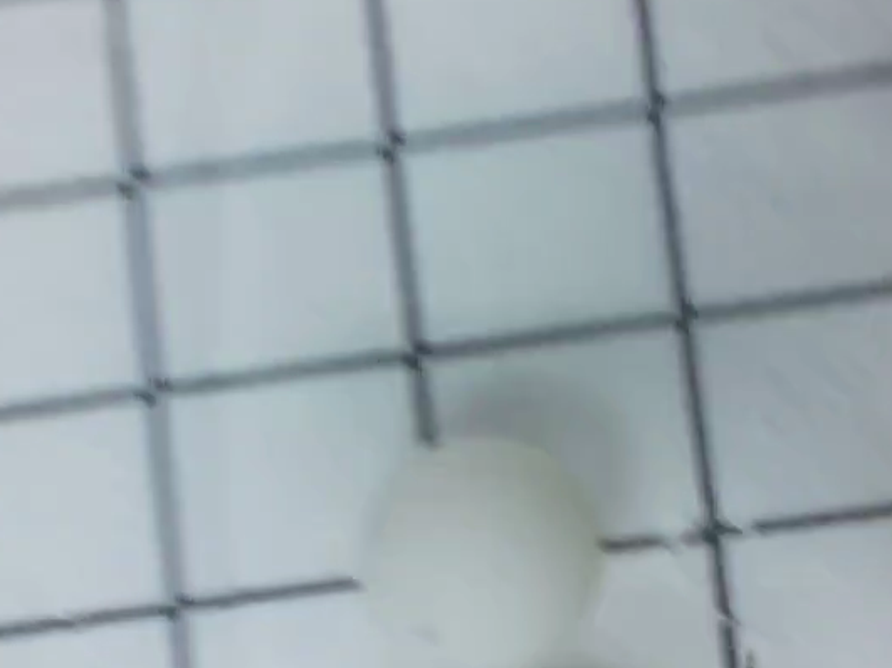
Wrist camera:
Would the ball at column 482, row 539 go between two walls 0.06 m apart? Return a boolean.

True

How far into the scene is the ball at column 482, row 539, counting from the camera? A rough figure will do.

0.24 m.

